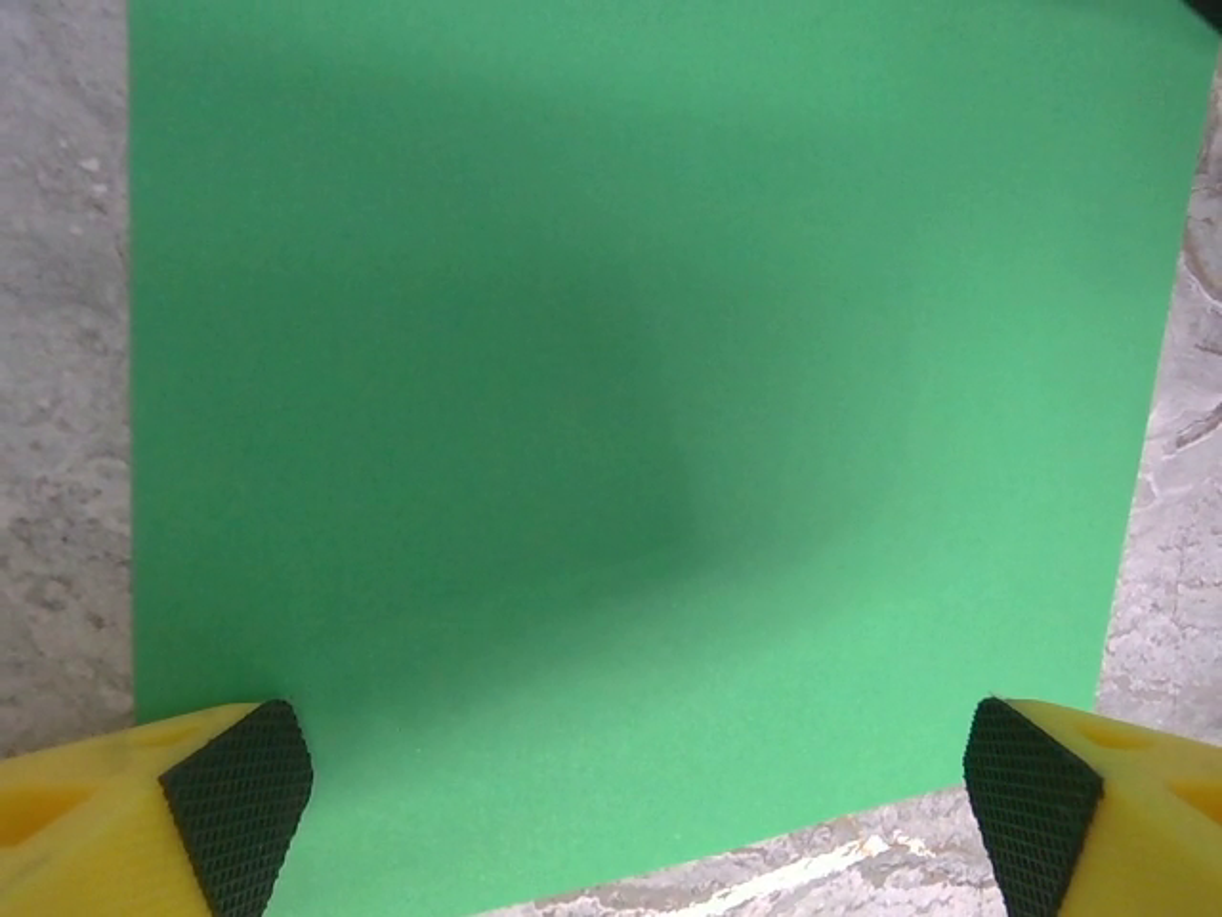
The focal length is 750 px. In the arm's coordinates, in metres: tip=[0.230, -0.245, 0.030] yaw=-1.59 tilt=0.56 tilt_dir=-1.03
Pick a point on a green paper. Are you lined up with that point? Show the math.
Green paper: at (642, 383)
Spot straight below the gripper: (568, 679)
Error right in the image ≈ 0.012 m
Error up in the image ≈ 0.043 m
Image right, in the arm's axes = (cos(yaw), sin(yaw)) = (cos(-1.59), sin(-1.59)) = (-0.019, -1.000)
Image up, in the arm's axes = (-sin(yaw), cos(yaw)) = (1.000, -0.019)
Move = error right × image right + error up × image up = 0.012 × (-0.019, -1.000) + 0.043 × (1.000, -0.019) = (0.043, -0.013) m
Goal = tip + move = (0.230, -0.245) + (0.043, -0.013) = (0.273, -0.258) m
Distance to move = √(0.043² + (-0.013)²) = 0.045 m
Lined up (within 0.02 m)? 0.045 ≥ 0.02, so no
